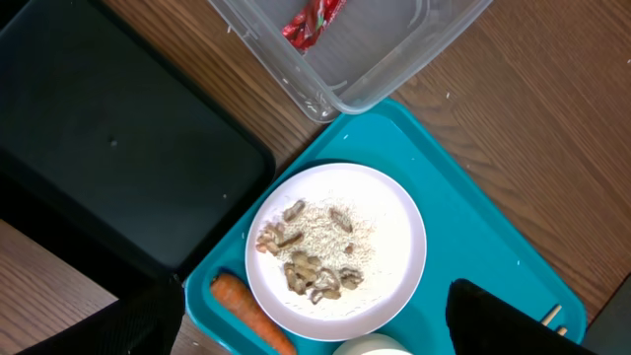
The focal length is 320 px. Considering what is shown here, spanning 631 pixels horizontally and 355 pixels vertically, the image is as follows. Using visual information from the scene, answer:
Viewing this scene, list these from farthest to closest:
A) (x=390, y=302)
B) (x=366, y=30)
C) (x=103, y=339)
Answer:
(x=390, y=302) → (x=366, y=30) → (x=103, y=339)

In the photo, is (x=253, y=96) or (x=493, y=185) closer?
(x=253, y=96)

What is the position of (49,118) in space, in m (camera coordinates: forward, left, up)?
(0.288, 0.243, 0.054)

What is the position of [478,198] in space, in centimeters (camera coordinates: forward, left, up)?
(35.0, -17.8, -2.2)

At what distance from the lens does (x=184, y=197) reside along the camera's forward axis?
313 millimetres

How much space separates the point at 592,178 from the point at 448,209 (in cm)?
19.2

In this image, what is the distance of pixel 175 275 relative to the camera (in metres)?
0.32

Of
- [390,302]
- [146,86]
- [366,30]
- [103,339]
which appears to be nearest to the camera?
[103,339]

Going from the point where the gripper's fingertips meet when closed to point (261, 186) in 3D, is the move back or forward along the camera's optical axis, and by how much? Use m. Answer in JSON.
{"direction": "forward", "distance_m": 0.227}

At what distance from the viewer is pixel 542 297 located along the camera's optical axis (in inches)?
15.37

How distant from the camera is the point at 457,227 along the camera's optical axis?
36.2 centimetres

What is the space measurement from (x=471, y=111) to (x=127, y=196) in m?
0.37

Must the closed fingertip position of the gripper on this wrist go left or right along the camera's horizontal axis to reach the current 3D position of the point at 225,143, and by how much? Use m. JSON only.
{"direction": "left", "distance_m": 0.088}

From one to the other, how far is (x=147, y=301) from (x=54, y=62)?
0.31m

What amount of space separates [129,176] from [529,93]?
43.3 cm

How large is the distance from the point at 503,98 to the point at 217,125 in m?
0.31

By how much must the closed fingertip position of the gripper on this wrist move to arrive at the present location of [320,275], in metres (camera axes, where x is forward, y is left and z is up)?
(0.224, -0.005, -0.063)

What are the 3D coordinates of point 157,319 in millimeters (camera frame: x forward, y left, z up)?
(80, 40, -36)

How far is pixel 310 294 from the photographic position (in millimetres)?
340

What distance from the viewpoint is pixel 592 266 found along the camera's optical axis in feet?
1.31

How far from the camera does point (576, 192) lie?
1.256 ft

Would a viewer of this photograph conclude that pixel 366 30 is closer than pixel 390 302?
Yes

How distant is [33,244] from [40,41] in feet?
0.61

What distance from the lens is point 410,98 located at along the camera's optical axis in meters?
0.34

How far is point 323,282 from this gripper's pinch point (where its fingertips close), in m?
0.24

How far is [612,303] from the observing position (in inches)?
15.87
